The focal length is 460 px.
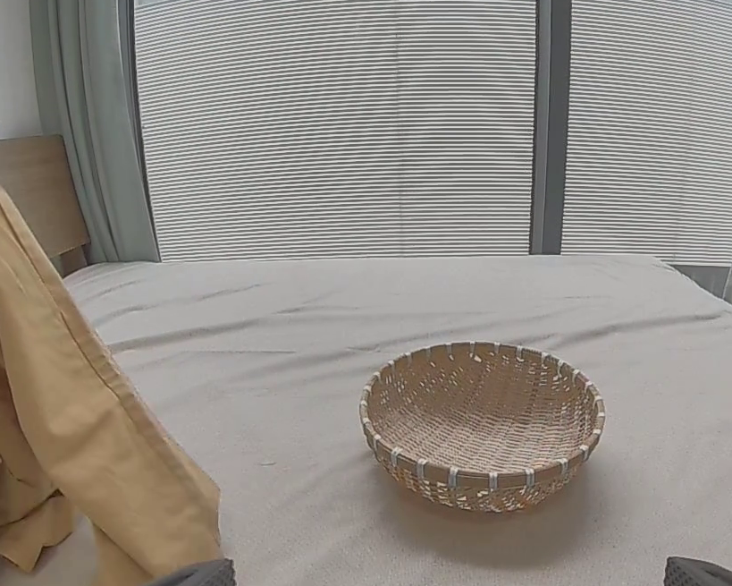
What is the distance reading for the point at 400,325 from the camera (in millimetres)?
916

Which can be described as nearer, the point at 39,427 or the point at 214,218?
the point at 39,427

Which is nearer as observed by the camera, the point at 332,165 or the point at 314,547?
the point at 314,547

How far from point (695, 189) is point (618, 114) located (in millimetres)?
371

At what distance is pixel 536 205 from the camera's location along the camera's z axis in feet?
4.736

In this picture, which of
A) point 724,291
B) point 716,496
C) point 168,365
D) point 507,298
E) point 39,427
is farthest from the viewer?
point 724,291

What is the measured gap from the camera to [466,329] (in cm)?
86.4

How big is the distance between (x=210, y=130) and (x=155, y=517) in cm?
146.0

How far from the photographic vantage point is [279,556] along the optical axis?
0.408 metres

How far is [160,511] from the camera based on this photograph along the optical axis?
0.354 m

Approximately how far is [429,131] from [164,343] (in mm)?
1043

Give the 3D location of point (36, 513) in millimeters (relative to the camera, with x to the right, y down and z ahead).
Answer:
(-353, 216, 407)

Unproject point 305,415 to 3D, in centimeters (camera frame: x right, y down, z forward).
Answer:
(-8.8, 16.9, 64.0)

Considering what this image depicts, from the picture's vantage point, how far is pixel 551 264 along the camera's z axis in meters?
1.287

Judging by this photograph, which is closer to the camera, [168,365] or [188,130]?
[168,365]

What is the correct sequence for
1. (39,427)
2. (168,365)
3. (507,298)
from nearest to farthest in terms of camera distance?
(39,427)
(168,365)
(507,298)

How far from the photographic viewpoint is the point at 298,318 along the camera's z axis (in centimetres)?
99.5

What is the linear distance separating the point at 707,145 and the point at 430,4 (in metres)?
1.010

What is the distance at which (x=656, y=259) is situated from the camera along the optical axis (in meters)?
1.313

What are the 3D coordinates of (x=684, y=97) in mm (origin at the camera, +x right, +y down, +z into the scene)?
(980, -648, 1205)

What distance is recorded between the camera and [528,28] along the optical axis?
52.90 inches

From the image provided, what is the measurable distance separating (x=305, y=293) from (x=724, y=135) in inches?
55.38

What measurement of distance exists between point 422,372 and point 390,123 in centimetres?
110.0
